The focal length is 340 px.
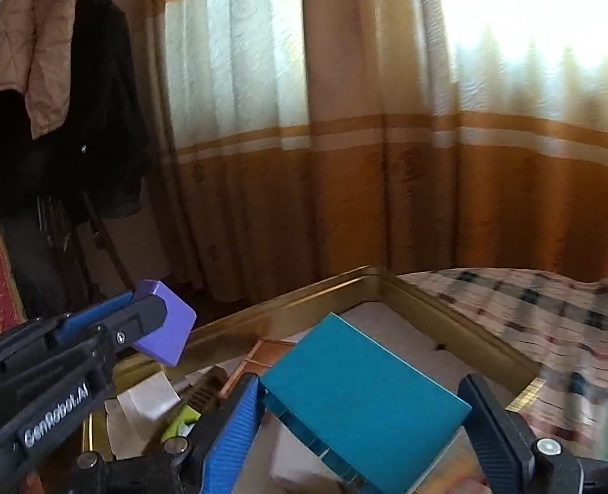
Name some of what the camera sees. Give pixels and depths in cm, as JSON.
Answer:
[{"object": "flat teal rectangular box", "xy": [365, 406], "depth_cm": 9.4}, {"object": "checked tablecloth", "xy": [601, 351], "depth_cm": 20.8}]

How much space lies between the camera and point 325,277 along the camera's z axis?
85.0 cm

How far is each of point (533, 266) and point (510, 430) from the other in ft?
1.979

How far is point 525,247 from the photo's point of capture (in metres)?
0.545

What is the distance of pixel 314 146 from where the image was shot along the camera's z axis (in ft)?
2.303

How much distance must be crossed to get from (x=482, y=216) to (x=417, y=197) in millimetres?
157

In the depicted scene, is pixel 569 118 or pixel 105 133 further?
pixel 105 133

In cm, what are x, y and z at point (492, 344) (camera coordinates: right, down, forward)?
(13.3, 6.7, 20.3)

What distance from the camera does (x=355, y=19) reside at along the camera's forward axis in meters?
0.583

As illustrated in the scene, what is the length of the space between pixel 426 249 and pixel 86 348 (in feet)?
2.329

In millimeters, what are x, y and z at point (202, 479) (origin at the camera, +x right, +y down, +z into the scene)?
(-27, 53, 63)

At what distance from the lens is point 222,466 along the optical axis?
0.241ft

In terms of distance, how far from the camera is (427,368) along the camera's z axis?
9.44 inches

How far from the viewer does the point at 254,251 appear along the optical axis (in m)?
1.145

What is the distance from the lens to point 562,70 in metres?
0.381

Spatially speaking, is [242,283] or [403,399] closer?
[403,399]

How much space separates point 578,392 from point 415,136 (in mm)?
588

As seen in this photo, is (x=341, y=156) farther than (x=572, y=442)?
Yes
